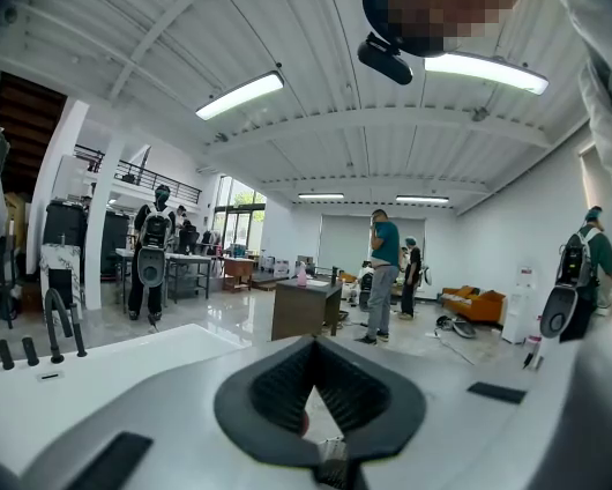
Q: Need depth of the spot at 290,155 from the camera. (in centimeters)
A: 330 centimeters
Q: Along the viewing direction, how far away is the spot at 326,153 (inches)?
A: 121 inches
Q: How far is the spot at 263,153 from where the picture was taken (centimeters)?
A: 328 centimeters
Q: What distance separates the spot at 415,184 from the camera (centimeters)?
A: 337 centimeters
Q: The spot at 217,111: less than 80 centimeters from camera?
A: no
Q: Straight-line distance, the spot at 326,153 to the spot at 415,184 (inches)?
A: 83 inches
